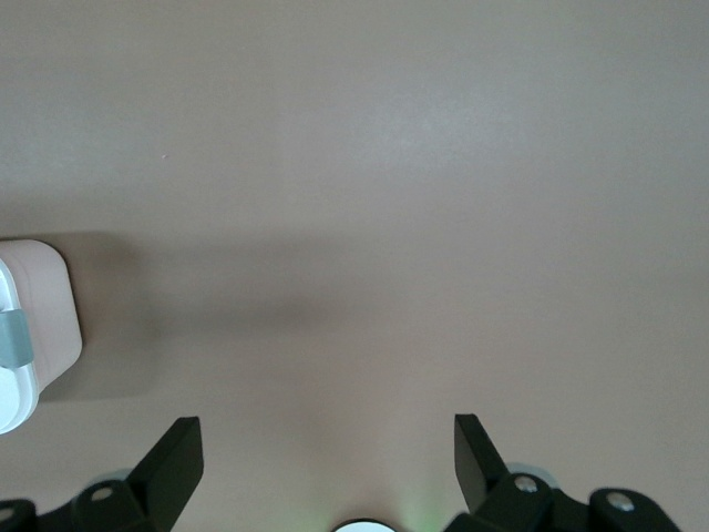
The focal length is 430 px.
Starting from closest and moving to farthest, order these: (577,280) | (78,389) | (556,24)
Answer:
1. (556,24)
2. (577,280)
3. (78,389)

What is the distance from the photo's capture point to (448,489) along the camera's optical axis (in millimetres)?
691

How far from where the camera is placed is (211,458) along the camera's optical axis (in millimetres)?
681

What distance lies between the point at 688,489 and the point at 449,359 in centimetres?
45.6

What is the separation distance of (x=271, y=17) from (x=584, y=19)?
39.9cm

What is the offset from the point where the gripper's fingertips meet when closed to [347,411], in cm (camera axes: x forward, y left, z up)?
(49.8, 0.4, -16.3)

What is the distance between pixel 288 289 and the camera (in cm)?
62.0

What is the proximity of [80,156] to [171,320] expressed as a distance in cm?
25.7

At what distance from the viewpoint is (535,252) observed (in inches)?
23.88

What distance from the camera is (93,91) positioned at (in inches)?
22.13

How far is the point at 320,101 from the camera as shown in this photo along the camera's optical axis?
0.56m

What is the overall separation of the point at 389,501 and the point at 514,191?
525mm

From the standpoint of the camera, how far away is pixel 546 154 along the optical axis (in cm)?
57.8

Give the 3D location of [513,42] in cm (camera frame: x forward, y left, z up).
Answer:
(54.8, -20.1, 29.0)

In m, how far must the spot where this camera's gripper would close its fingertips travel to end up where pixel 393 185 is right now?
0.46

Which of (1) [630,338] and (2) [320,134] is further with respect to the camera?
(1) [630,338]

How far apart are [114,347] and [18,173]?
276 millimetres

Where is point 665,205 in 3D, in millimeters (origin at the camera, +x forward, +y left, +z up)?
(592, -430, 87)

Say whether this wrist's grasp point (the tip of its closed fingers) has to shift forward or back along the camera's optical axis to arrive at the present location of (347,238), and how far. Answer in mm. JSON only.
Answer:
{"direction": "forward", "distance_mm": 440}

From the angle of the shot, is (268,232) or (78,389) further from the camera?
(78,389)

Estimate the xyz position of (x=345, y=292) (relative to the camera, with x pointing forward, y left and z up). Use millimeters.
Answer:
(620, 17, -35)

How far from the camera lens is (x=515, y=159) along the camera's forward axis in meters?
0.58

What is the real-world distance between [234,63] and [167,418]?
0.53m

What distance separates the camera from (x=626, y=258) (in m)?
0.61

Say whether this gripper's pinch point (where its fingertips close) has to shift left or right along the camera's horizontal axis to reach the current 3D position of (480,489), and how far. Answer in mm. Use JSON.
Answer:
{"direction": "right", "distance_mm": 45}

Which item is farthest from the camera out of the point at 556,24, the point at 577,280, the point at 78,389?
the point at 78,389

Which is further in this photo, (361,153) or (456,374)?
(456,374)
